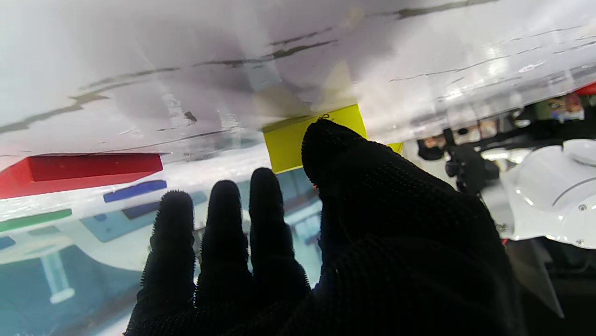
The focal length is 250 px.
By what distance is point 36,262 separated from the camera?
0.499m

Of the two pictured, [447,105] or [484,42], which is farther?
[447,105]

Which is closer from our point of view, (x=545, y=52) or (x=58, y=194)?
(x=545, y=52)

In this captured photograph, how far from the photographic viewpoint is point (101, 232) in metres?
0.594

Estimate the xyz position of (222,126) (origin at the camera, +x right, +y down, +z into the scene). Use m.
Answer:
(-0.024, -0.014, 0.090)

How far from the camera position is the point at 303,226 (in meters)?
1.069

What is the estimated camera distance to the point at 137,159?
0.096 metres

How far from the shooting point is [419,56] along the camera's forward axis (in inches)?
2.83

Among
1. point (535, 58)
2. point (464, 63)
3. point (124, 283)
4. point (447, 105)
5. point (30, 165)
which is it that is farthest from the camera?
point (124, 283)

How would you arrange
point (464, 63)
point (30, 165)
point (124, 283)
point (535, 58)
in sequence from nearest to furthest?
point (30, 165), point (464, 63), point (535, 58), point (124, 283)

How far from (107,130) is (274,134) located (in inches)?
2.41

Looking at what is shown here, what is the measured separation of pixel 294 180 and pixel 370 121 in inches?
34.68

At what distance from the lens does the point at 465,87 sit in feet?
0.487

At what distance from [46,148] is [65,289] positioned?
650 millimetres

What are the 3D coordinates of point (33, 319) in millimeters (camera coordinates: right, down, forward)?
(-480, 283, 464)

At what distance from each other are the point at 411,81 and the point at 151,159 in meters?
0.107

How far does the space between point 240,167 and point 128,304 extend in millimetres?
548

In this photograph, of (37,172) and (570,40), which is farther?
(570,40)

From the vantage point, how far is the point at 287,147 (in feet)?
0.361

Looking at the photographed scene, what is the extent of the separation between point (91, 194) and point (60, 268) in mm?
522

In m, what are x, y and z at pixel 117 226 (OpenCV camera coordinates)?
(-0.425, 0.143, 0.622)

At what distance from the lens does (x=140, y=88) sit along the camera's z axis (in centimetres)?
4.8

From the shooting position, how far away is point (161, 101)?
2.22 inches
